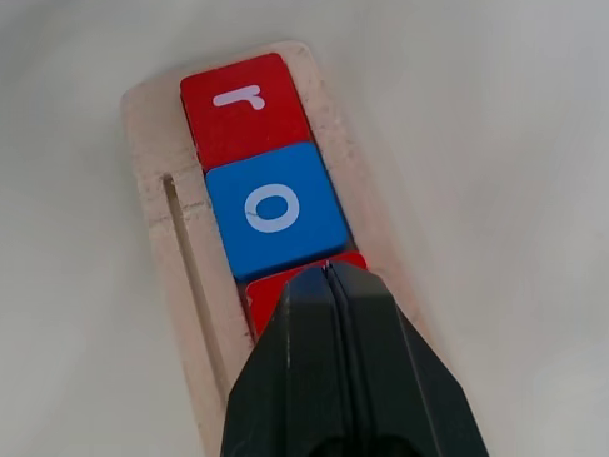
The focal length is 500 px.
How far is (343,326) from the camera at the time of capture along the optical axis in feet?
0.229

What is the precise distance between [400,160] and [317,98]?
32mm

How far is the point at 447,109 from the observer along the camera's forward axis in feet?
0.512

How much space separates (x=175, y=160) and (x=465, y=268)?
87 mm

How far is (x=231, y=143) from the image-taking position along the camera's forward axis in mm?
137

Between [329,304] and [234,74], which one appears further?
[234,74]

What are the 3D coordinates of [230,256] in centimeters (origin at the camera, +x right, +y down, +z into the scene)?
(-1.8, 0.7, 12.4)

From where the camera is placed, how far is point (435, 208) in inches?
5.68

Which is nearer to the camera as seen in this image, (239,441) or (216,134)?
(239,441)

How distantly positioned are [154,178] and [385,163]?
0.068m

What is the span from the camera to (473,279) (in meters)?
0.136

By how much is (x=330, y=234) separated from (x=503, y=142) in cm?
6.6

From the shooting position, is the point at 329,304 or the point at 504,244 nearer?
the point at 329,304

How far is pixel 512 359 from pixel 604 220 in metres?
0.049

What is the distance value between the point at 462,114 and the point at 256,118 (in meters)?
0.064

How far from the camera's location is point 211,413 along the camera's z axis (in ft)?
0.376

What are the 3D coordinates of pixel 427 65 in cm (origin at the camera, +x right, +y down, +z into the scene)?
(4.0, -5.3, 16.3)

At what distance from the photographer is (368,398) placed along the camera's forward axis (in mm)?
60

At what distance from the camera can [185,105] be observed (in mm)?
143

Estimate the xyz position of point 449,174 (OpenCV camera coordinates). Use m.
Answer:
(0.043, -0.016, 0.148)

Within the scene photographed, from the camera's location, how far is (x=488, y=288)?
13.5 centimetres
